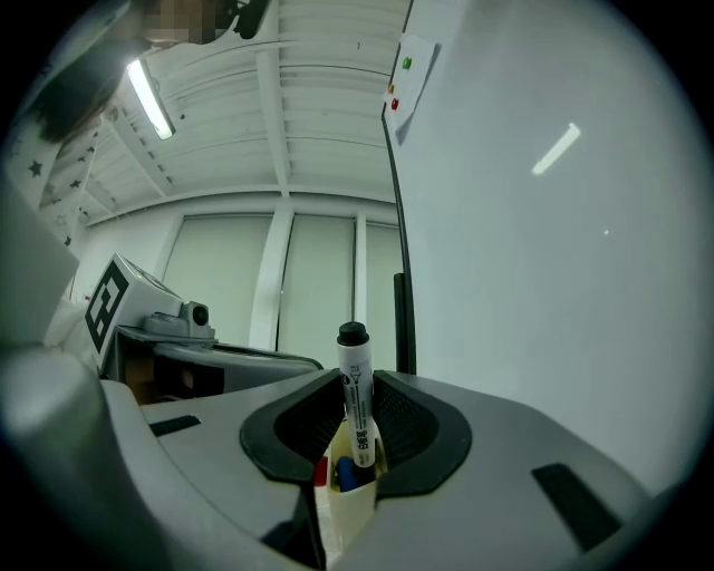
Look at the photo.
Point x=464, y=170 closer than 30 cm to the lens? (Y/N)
Y

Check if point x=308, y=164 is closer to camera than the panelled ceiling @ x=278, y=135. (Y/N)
N

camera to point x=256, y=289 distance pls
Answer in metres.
1.66 m

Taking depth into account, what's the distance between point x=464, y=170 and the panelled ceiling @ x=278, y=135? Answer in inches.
73 in

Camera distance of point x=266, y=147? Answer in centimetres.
138 cm

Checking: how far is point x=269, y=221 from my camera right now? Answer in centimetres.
190 cm

